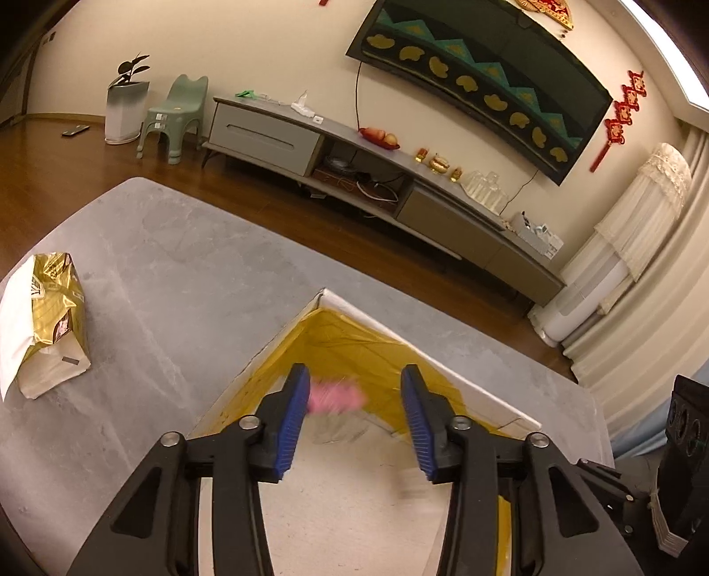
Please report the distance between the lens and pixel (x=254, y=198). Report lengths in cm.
approximately 126.8 centimetres
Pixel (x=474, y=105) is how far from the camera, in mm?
approximately 1034 millimetres
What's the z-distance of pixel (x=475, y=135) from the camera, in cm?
approximately 123.2 centimetres
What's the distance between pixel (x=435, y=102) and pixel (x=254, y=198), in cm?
approximately 111.2 centimetres
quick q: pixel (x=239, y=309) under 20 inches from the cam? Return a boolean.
true
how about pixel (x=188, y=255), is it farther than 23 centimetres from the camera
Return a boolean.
true
